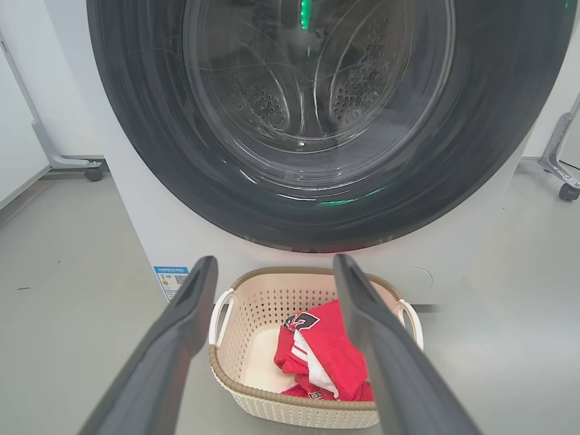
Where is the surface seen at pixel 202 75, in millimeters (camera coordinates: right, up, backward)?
(-114, 184, -382)

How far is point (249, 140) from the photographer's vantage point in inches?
16.75

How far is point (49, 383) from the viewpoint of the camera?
40.9cm

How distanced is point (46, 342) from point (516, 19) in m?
0.766

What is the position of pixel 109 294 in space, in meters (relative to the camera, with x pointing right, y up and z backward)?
(-0.356, -0.152, -0.551)

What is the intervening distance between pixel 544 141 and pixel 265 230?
1.156 meters

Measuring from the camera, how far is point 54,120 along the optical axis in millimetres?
878

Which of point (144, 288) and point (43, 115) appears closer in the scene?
point (144, 288)

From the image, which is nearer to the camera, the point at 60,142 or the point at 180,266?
the point at 180,266

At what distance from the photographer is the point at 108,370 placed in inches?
17.54

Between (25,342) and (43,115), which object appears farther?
(43,115)

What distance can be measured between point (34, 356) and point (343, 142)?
0.594 m

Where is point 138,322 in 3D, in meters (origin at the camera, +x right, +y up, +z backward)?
(-0.281, -0.194, -0.518)

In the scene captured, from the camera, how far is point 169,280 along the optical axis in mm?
561

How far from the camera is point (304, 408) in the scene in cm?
35.2

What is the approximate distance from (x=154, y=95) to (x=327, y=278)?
38.1cm

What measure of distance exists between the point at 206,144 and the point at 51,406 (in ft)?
1.471

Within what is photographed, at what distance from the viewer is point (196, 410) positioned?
16.95 inches

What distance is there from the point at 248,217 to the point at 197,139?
0.127 m

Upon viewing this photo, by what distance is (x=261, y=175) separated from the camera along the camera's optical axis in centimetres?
42.3

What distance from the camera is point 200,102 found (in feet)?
1.277
